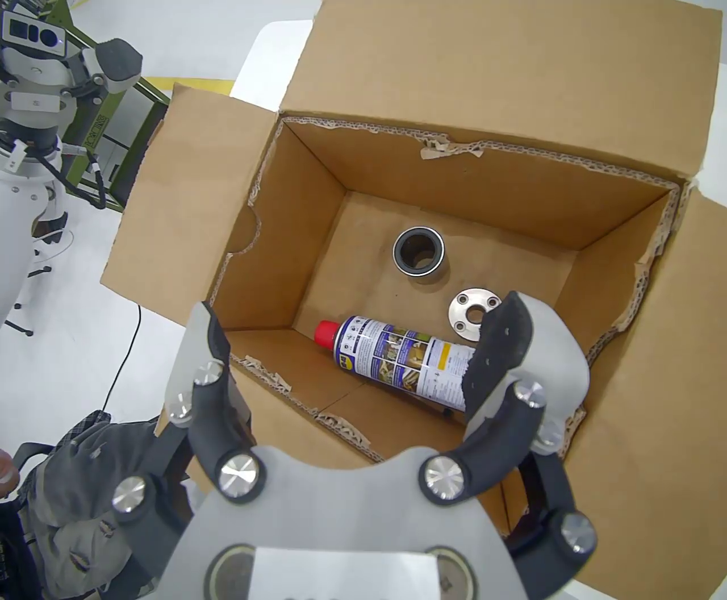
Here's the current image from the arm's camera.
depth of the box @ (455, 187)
25.2cm
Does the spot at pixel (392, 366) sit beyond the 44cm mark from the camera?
no
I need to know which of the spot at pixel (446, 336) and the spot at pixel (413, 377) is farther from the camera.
the spot at pixel (446, 336)
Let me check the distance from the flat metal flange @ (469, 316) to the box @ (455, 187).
13.6cm
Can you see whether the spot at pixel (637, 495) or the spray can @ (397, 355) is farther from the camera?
the spray can @ (397, 355)
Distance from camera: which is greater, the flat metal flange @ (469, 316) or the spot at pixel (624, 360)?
the flat metal flange @ (469, 316)
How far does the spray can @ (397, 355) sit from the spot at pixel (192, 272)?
21.9cm
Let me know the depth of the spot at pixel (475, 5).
17.7cm
